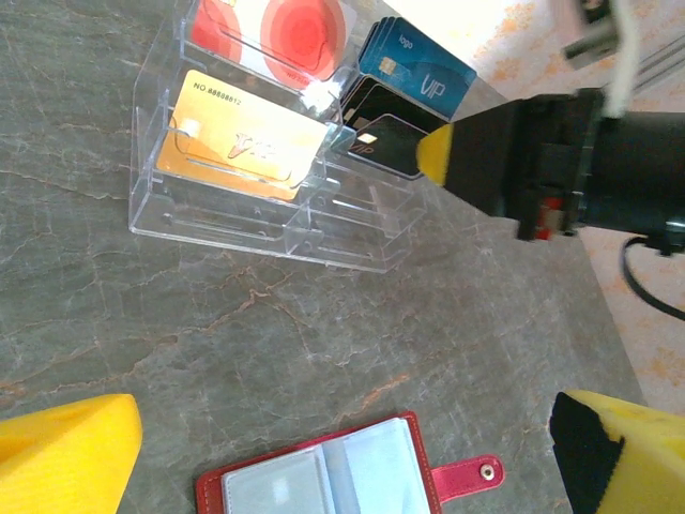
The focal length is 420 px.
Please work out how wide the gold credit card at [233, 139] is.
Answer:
~52 millimetres
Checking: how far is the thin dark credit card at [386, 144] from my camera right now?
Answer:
~277 millimetres
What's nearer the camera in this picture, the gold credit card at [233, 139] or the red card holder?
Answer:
the gold credit card
